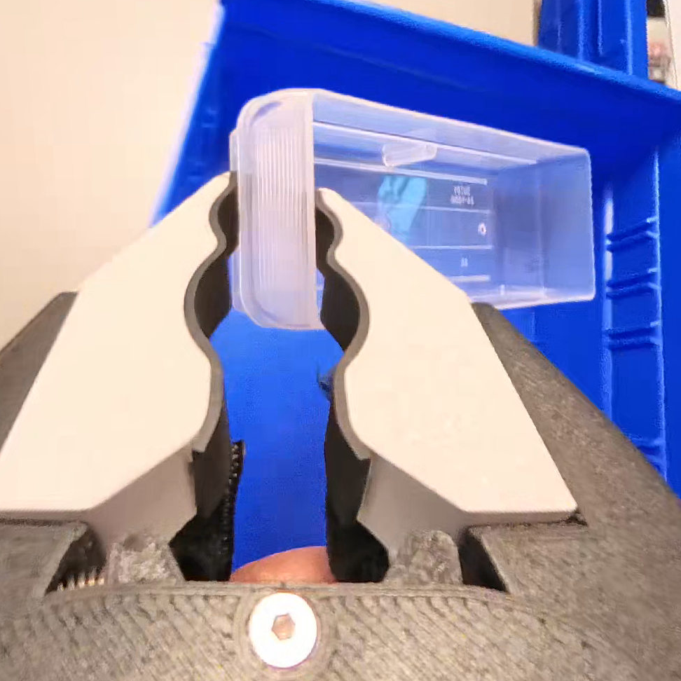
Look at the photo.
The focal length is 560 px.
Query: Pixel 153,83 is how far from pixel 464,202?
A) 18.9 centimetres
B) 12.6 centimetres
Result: A
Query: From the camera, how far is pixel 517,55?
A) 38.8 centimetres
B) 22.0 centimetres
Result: B
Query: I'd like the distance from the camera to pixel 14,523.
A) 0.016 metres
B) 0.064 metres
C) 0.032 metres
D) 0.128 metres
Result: B
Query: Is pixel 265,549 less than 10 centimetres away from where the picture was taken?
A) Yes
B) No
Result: B
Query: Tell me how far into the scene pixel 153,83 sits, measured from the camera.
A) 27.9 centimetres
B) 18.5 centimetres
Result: A
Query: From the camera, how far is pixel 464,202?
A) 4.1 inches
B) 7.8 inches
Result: B
